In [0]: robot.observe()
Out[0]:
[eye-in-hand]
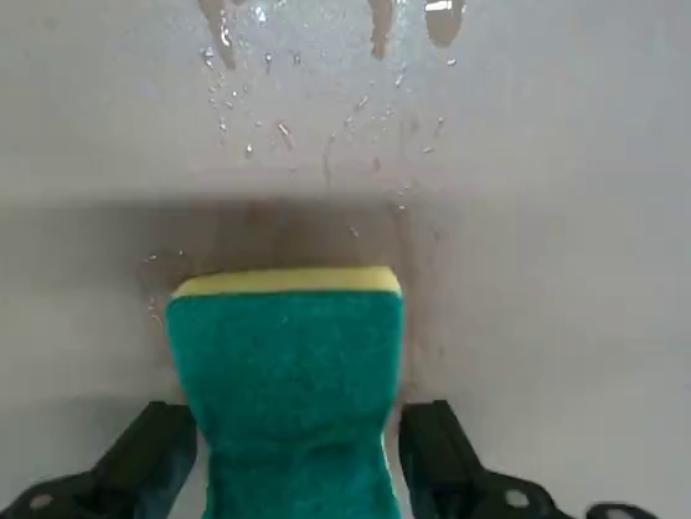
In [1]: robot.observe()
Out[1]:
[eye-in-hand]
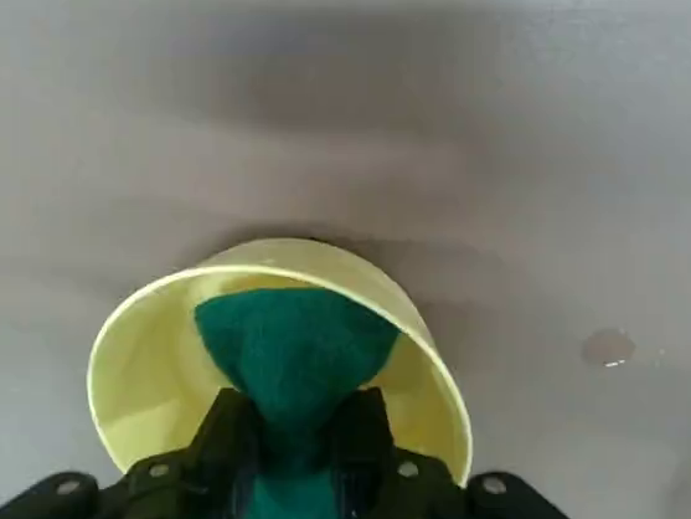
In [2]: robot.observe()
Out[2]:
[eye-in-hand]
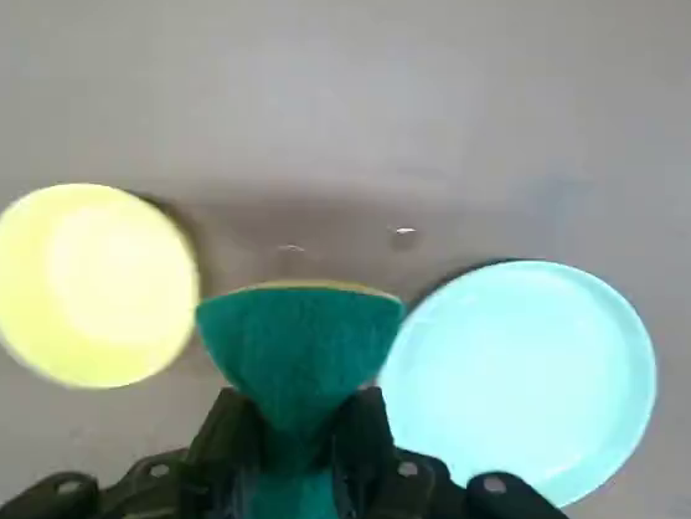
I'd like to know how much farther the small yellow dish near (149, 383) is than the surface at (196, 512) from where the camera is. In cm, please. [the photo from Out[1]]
6.7
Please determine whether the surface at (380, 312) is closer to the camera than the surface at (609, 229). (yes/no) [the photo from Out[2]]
yes
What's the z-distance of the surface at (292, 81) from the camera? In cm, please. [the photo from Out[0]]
14.5
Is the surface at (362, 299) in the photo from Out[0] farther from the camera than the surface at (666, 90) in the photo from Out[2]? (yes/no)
no
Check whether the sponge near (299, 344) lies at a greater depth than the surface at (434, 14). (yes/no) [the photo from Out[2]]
no
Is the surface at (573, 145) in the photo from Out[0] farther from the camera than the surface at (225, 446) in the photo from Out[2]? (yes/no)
yes
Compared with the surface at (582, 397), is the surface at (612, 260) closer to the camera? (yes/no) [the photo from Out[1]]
yes
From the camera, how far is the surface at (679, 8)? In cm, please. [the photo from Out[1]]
12.4
